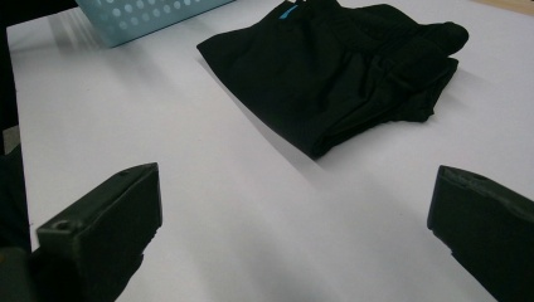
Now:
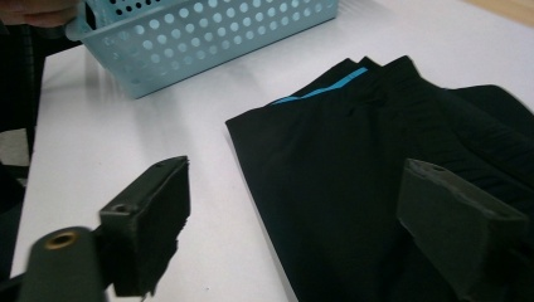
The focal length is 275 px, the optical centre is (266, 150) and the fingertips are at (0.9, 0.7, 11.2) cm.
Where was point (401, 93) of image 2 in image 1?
[323, 10]
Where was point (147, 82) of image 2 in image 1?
[121, 31]
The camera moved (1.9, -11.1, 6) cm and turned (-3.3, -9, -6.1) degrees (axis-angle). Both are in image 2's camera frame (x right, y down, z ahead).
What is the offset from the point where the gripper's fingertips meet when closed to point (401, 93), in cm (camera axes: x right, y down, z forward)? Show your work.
In image 1: (323, 10)
Lens distortion: small
With the camera's turn undone = (323, 10) rotated by (3.3, 9, 6.1) degrees = (390, -9)
Shift in y = -9 - 93 = -102 px
Pixels from centre = -9 - 150 = -159 px
Depth = (focal length · move down - pixels from centre · move ahead) / shift = (275 · (-11.1) - (-159) · 6) / (-102) = (-3052.5 - (-954)) / (-102) = -2098.5 / (-102) = 20.6 cm
Right of the camera = (x - centre x) · depth / focal length = (401 - 266) · 20.6 / 275 = 10.1 cm
Down from the camera = (y - centre y) · depth / focal length = (93 - 150) · 20.6 / 275 = -4.3 cm
From the fingertips = (right, down, depth) - fingertips = (10.1, -4.3, 20.6) - (0.9, 0.7, 11.2) = (9.2, -5.0, 9.4) cm
Between the fingers? no
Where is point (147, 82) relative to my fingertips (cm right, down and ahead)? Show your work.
In image 1: (121, 31)
Lens distortion: small
With the camera's turn undone = (121, 31) rotated by (3.3, 9, 6.1) degrees = (183, 8)
Shift in y = 8 - 82 = -74 px
Pixels from centre = 8 - 150 = -142 px
Depth = (focal length · move down - pixels from centre · move ahead) / shift = (275 · (-11.1) - (-142) · 6) / (-74) = (-3052.5 - (-852)) / (-74) = -2200.5 / (-74) = 29.7 cm
Right of the camera ≈ -12.9 cm
Down from the camera ≈ -7.5 cm
From the fingertips = (right, down, depth) - fingertips = (-12.9, -7.5, 29.7) - (0.9, 0.7, 11.2) = (-13.8, -8.2, 18.5) cm
Between the fingers? no
